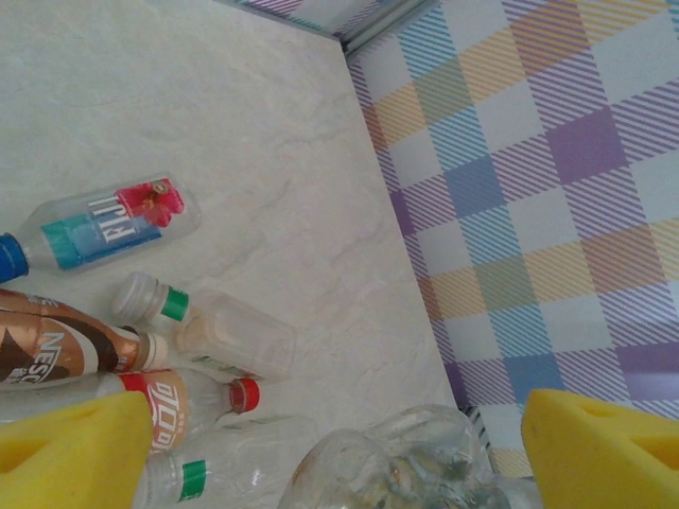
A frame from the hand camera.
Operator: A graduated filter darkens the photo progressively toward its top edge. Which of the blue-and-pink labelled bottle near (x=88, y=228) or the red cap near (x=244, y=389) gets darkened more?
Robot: the blue-and-pink labelled bottle
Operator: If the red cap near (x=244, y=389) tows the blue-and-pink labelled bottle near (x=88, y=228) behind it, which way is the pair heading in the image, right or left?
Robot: right
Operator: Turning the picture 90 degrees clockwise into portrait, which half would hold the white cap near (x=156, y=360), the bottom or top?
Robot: top
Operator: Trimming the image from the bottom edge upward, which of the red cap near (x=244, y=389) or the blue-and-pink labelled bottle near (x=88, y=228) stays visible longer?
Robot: the blue-and-pink labelled bottle
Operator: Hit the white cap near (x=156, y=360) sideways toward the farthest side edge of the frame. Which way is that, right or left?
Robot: right
